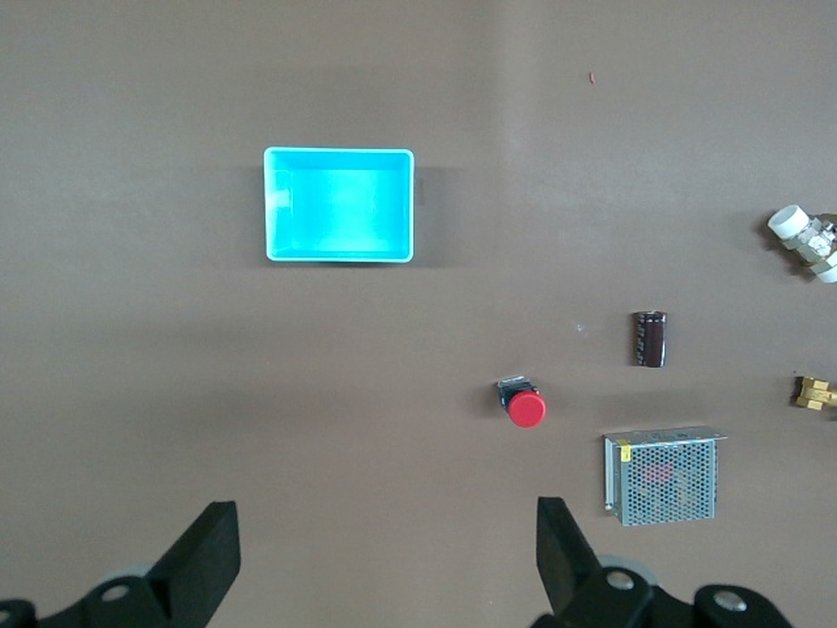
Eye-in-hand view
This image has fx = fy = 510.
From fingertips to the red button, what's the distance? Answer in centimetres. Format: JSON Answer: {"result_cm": 37.6}
